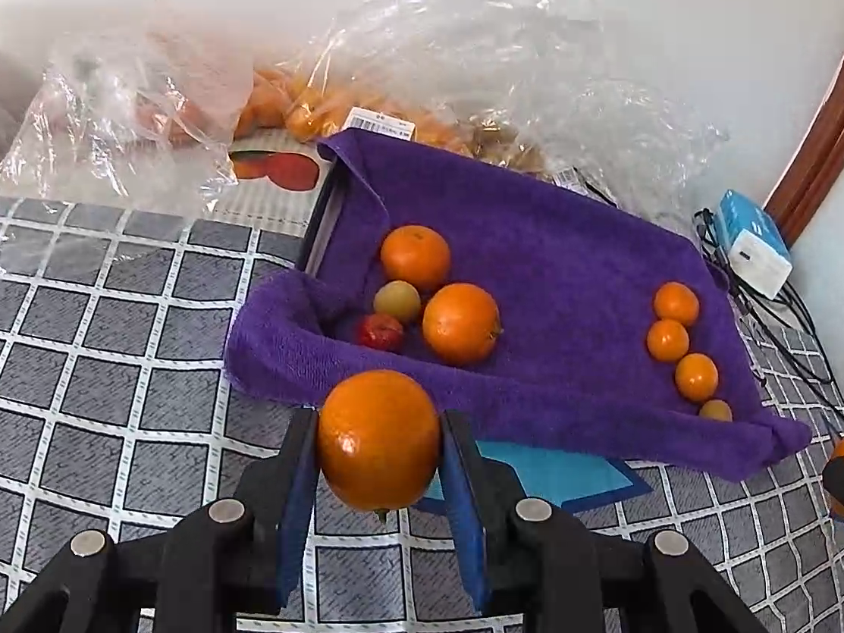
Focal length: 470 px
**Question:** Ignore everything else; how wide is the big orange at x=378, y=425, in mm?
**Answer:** 28 millimetres.

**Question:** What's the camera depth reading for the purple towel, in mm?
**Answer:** 335 millimetres.

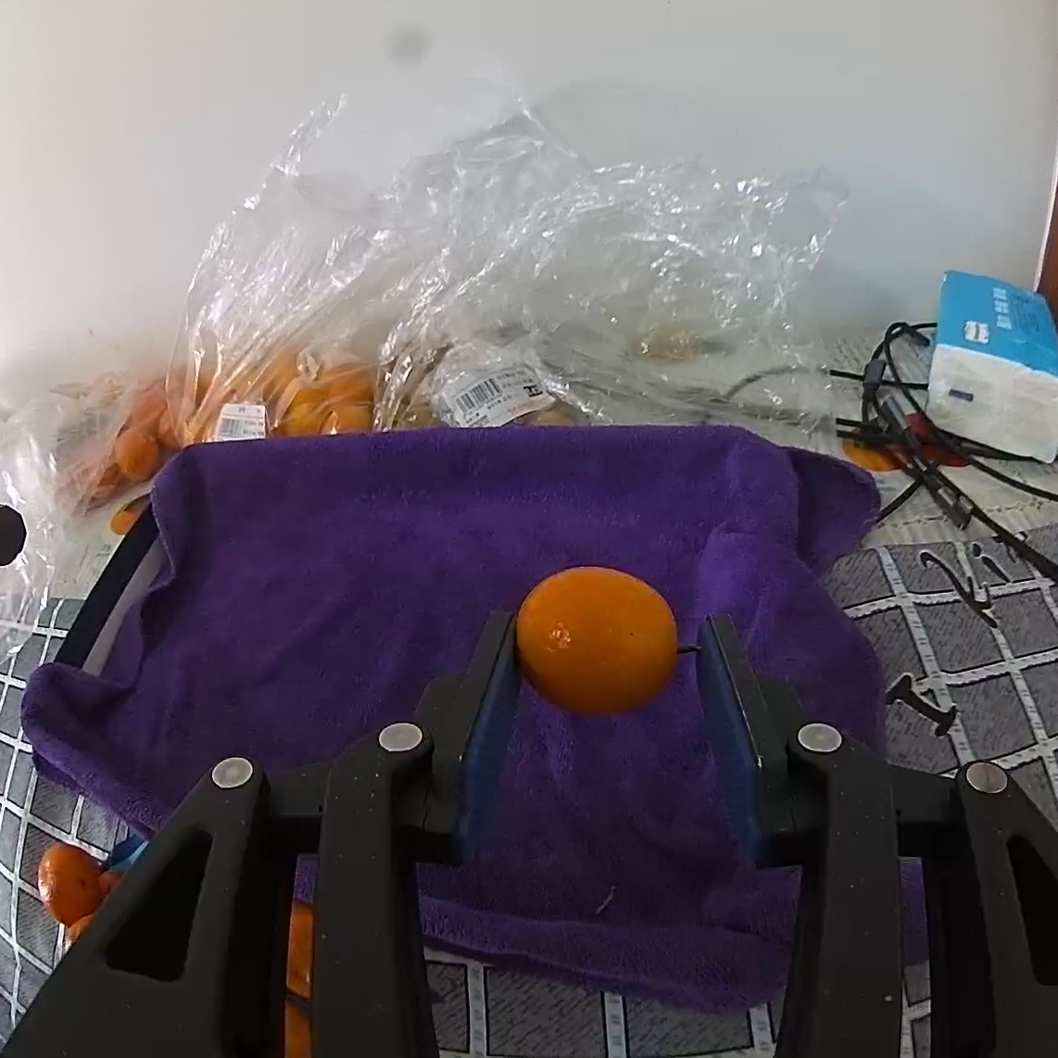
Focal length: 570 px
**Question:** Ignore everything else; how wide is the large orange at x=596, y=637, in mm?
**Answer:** 31 millimetres.

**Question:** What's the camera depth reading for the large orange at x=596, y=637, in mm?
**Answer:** 103 millimetres.

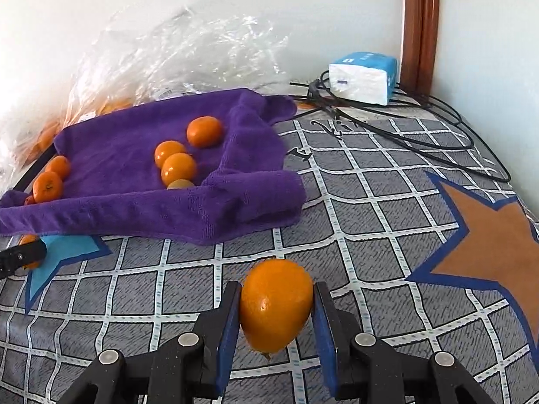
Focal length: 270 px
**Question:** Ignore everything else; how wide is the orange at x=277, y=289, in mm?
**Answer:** 29 millimetres.

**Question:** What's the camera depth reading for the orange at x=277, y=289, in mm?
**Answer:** 102 millimetres.

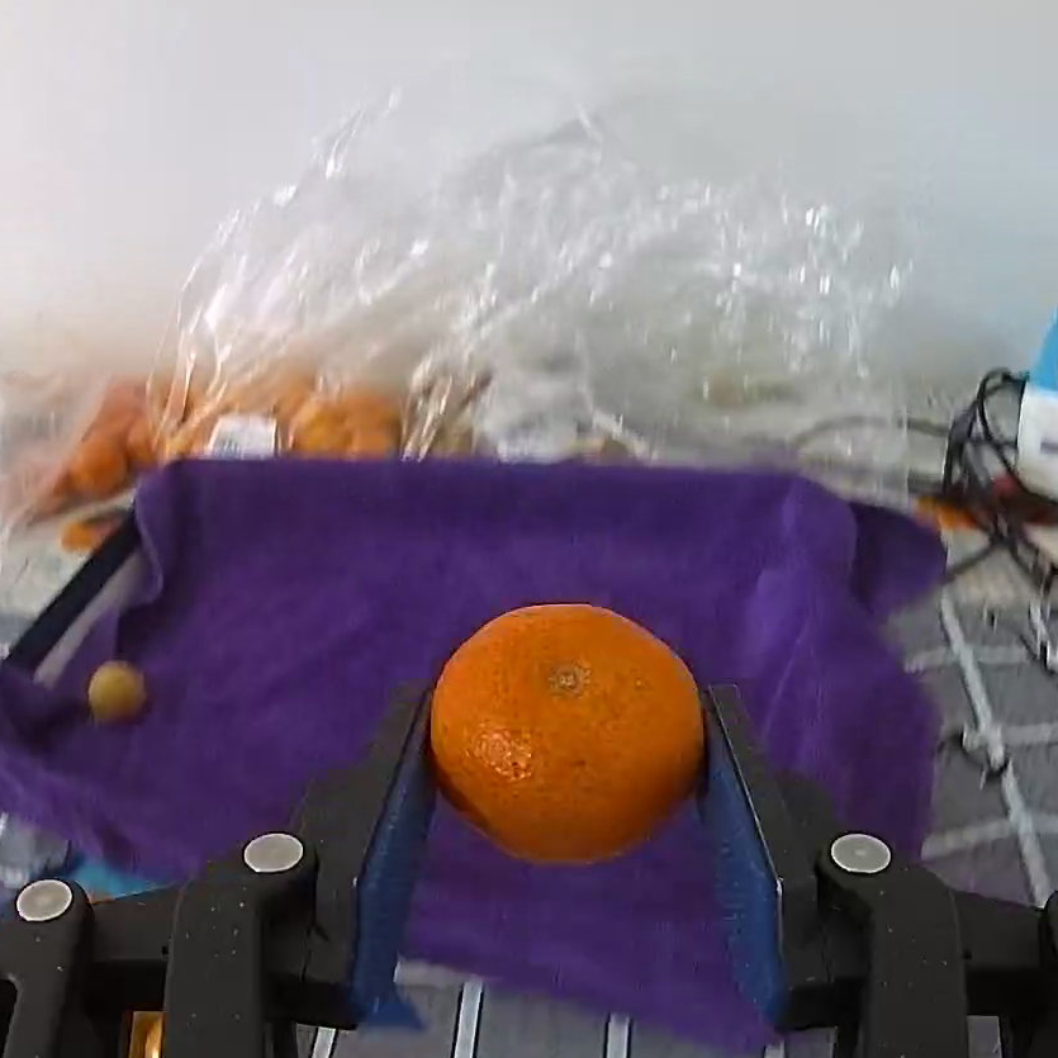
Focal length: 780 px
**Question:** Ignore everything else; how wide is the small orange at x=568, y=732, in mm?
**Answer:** 36 millimetres.

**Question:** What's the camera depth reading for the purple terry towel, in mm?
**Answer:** 342 millimetres.

